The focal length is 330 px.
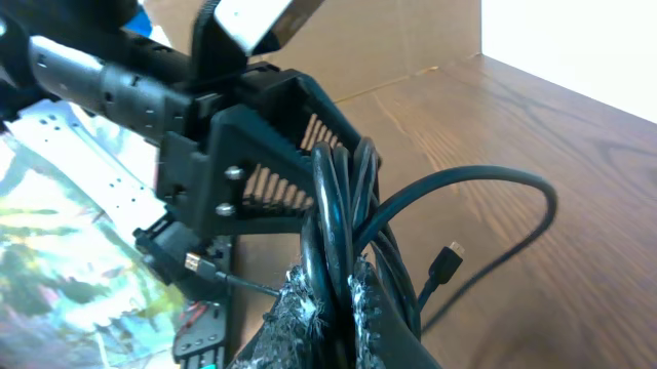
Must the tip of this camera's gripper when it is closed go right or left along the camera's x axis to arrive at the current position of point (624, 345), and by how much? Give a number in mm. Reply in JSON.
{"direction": "right", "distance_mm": 291}

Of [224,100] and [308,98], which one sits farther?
[308,98]

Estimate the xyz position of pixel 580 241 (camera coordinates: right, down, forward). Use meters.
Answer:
(0.325, 0.075, 0.419)

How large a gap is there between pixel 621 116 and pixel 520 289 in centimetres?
42.4

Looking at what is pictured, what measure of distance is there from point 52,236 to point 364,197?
4.272ft

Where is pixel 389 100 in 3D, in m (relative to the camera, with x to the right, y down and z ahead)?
(0.172, -0.219, 0.890)

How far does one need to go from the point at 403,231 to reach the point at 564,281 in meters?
0.209

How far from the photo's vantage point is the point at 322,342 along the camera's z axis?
0.062 meters

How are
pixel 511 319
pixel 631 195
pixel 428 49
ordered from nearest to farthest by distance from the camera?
pixel 511 319 < pixel 631 195 < pixel 428 49

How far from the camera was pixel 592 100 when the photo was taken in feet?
2.099

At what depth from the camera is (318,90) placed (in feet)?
0.705

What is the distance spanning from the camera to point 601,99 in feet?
2.076

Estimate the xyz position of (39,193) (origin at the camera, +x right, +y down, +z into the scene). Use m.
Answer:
(-0.833, 0.031, 0.961)

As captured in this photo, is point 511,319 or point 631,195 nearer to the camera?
point 511,319

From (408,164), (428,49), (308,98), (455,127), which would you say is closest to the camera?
(308,98)

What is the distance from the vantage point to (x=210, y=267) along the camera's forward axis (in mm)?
482

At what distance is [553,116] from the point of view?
2.090 ft

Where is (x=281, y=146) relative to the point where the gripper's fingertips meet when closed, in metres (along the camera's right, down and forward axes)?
(-0.019, -0.051, 0.053)

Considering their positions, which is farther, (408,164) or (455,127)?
(455,127)

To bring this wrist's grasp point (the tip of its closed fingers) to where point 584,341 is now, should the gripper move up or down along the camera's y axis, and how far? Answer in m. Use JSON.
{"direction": "down", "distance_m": 0.126}

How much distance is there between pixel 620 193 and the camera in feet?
1.505

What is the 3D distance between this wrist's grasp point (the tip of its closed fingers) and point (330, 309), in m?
0.024

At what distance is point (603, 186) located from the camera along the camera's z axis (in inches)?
18.76

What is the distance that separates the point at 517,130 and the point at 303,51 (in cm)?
55.7

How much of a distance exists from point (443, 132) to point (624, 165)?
0.297 metres

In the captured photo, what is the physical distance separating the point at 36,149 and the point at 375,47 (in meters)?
0.783

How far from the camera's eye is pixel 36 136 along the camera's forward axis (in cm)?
37.2
